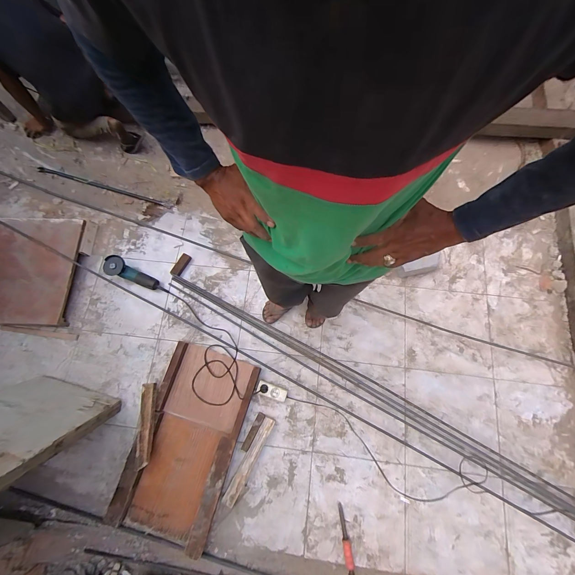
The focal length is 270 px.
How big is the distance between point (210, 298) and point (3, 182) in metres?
1.380

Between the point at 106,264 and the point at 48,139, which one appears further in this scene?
the point at 48,139

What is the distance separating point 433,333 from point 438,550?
87.5cm

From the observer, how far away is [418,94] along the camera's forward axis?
6.81 inches

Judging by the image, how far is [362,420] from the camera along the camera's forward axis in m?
1.231

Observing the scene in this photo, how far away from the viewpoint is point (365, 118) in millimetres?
192

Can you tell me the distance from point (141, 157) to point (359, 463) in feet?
6.672

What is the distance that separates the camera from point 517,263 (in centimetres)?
143.9

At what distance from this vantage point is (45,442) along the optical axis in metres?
0.930

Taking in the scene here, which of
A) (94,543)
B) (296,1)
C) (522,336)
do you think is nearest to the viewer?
(296,1)

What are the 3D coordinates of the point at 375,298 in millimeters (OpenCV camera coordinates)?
(449, 55, 1389)

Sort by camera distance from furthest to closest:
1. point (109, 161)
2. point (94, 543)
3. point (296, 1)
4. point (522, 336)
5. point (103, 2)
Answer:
point (109, 161) > point (522, 336) > point (94, 543) > point (103, 2) > point (296, 1)

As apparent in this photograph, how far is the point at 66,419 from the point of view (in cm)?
105.2

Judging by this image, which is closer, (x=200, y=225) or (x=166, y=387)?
(x=166, y=387)

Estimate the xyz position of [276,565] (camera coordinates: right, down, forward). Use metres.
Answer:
(-0.044, 1.145, 1.115)

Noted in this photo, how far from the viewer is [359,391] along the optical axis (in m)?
1.257

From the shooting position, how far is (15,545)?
1.026 meters

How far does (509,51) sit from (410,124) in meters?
0.059

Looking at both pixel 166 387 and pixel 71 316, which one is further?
pixel 71 316

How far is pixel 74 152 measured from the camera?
5.277 ft

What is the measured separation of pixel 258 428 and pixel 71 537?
2.878 feet

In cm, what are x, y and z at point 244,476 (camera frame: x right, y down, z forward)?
(-18.5, 81.0, 116.0)

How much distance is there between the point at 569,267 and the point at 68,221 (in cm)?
265.7
